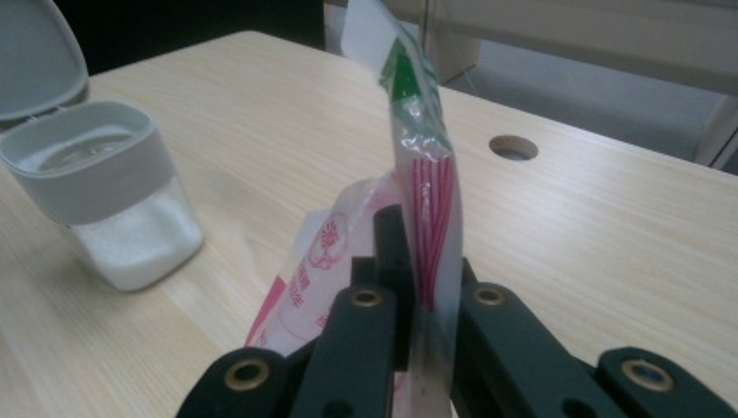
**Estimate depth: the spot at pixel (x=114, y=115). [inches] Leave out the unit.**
10.0

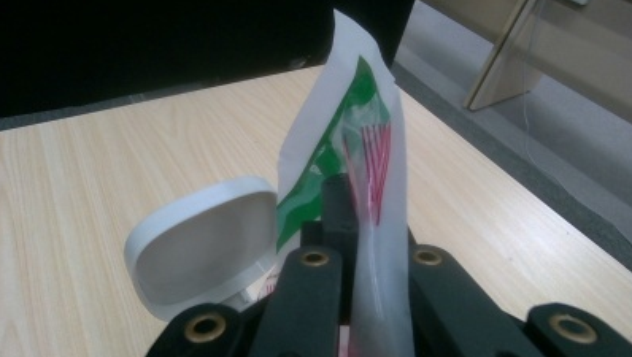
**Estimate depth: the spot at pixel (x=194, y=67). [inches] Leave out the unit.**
33.2

